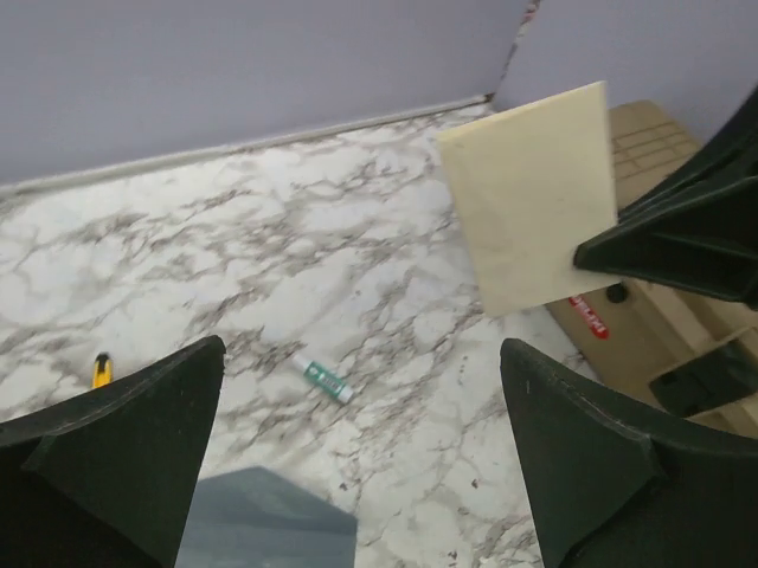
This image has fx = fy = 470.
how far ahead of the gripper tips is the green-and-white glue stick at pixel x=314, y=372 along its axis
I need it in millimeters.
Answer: 194
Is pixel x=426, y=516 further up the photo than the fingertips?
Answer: no
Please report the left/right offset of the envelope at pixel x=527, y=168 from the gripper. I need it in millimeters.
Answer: 73 right
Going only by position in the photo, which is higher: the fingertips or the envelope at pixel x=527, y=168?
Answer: the envelope at pixel x=527, y=168
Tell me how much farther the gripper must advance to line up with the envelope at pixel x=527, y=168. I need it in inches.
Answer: 3.8
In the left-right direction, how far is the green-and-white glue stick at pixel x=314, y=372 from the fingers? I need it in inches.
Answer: 2.9 left
